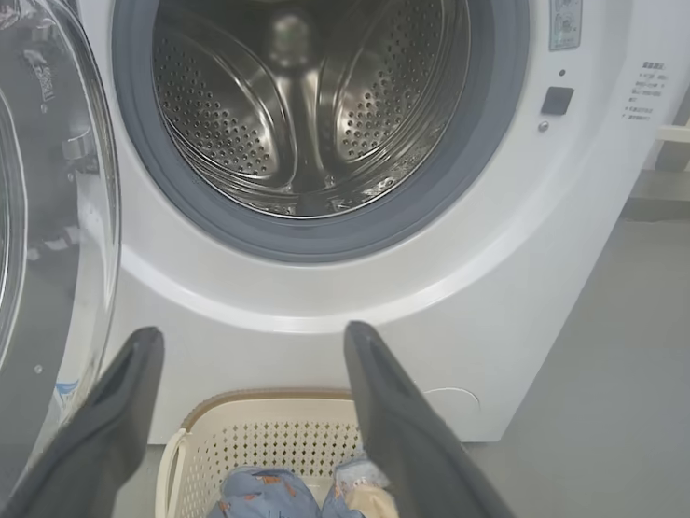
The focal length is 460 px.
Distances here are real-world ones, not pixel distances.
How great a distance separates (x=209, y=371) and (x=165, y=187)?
0.213 meters

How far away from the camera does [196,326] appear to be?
45.1cm

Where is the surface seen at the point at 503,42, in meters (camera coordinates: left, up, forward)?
(-0.121, 0.167, 0.377)

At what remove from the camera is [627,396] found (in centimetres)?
79.6

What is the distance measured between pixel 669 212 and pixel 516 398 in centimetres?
115.3

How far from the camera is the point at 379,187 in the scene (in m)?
0.476

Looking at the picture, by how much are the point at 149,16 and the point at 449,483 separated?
0.345 meters

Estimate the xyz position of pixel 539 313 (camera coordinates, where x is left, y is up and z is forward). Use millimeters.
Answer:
(-199, -56, 520)

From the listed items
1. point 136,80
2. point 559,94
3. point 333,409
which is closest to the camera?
point 136,80

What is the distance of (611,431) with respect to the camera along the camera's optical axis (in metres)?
0.723

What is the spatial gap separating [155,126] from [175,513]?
1.097 ft

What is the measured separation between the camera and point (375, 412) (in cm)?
8.8

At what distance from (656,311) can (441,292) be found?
2.489 feet

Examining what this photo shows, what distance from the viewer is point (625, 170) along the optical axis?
1.445ft

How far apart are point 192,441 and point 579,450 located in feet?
1.732

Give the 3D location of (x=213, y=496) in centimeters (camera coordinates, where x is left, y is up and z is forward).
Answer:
(14.8, -26.9, 50.6)

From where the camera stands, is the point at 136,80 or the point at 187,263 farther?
the point at 187,263

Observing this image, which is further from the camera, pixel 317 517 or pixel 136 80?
pixel 317 517

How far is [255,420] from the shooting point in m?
0.515

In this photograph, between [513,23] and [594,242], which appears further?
[594,242]

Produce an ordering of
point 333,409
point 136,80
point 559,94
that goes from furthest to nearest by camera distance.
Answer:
point 333,409, point 559,94, point 136,80

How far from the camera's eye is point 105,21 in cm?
30.1

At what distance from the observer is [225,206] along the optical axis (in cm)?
42.2
